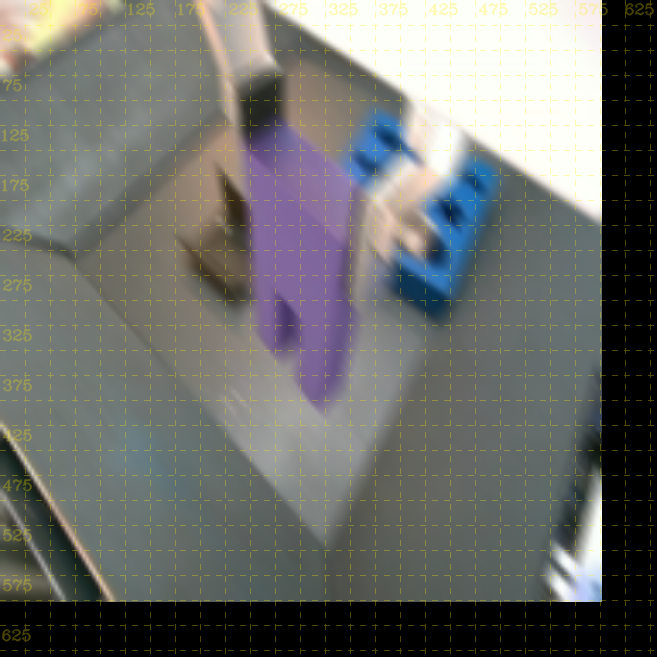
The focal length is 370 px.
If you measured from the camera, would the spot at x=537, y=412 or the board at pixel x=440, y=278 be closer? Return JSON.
{"result": "spot at x=537, y=412"}
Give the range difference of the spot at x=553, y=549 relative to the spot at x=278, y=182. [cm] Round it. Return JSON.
{"result_cm": 14}
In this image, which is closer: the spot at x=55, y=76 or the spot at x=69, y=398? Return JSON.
{"result": "spot at x=69, y=398"}
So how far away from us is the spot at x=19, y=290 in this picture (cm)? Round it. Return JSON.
{"result_cm": 47}
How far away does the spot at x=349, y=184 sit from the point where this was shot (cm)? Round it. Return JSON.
{"result_cm": 13}
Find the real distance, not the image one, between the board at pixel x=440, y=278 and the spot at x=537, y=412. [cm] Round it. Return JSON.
{"result_cm": 20}
